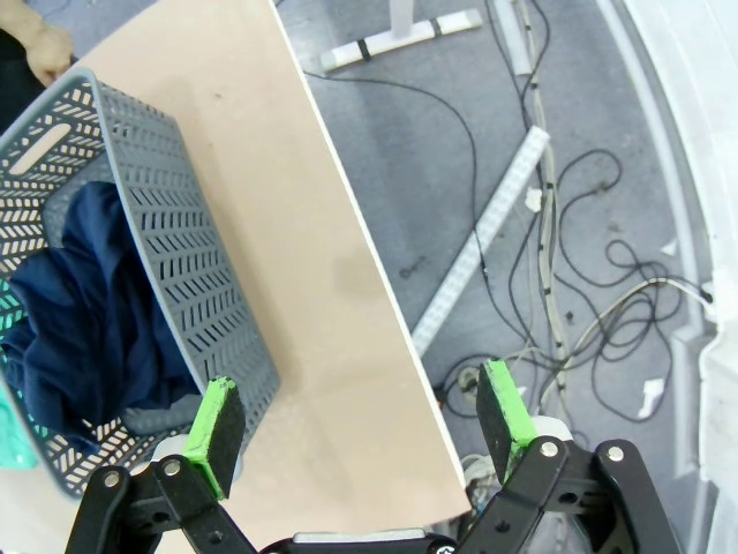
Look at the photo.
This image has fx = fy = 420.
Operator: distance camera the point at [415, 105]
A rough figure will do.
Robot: 1152mm.
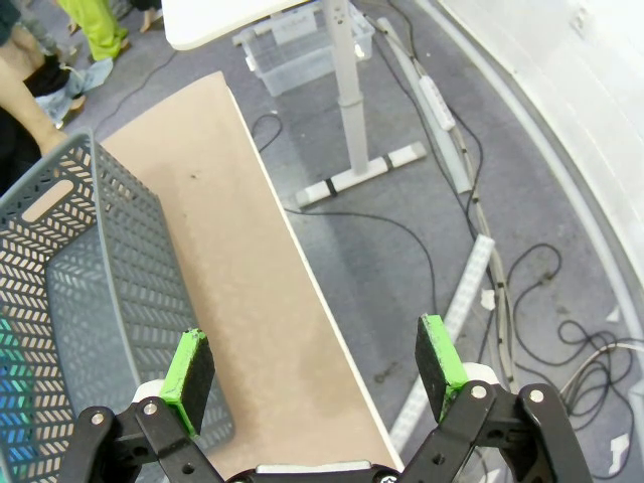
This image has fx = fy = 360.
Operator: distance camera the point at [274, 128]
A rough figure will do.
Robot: 1451mm.
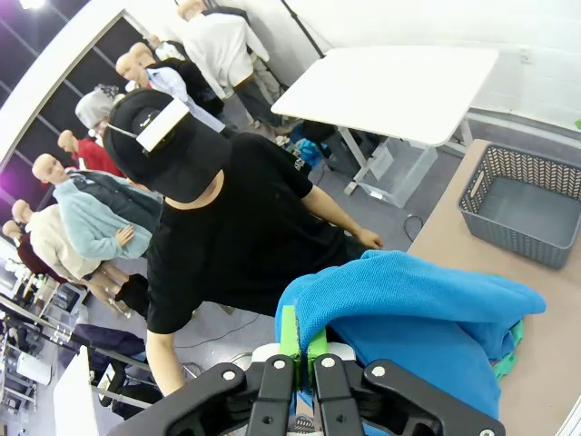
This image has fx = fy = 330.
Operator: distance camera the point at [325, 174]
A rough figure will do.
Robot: 2685mm.
